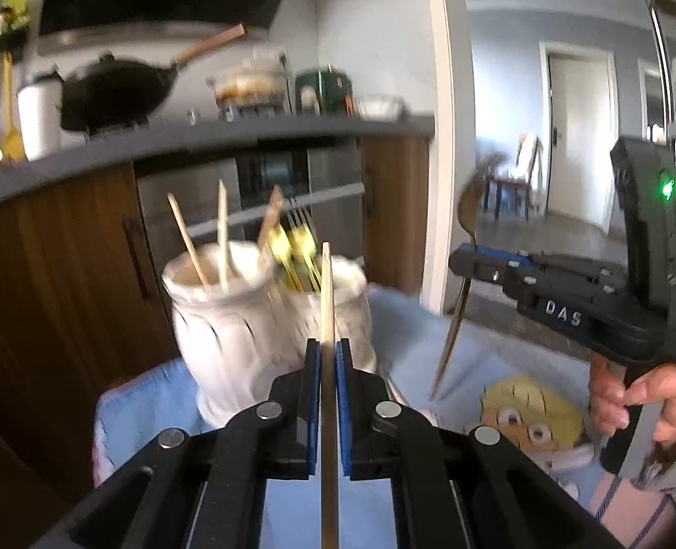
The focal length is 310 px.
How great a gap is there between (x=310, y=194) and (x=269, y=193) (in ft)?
0.400

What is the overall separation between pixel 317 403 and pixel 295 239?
22.5 centimetres

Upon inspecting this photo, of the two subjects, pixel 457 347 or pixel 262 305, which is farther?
pixel 457 347

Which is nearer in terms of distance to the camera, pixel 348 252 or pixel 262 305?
pixel 262 305

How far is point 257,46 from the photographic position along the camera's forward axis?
1.024 metres

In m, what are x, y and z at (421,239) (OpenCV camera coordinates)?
(0.340, -0.144, 1.246)

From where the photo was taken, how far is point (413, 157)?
105.1 cm

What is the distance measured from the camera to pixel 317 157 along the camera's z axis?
0.721 metres

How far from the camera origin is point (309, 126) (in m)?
0.641

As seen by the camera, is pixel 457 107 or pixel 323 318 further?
pixel 457 107

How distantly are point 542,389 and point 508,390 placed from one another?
4.3cm

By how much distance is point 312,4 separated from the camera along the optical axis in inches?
44.21

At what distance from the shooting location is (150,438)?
0.738 feet

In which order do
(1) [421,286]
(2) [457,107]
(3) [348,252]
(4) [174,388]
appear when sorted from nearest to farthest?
1. (4) [174,388]
2. (3) [348,252]
3. (2) [457,107]
4. (1) [421,286]

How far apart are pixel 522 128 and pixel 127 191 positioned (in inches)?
145.38

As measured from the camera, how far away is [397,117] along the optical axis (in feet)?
3.437

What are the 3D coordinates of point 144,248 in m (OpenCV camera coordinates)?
(-0.333, -0.045, 0.466)

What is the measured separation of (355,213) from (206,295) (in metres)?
0.729

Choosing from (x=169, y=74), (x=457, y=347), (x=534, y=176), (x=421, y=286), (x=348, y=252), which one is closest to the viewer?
(x=457, y=347)

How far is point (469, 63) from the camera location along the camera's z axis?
1.020m

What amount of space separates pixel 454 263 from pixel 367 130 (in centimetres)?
69.8

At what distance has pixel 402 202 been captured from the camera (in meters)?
1.071

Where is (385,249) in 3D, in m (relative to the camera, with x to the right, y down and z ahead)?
(0.163, -0.086, 1.059)
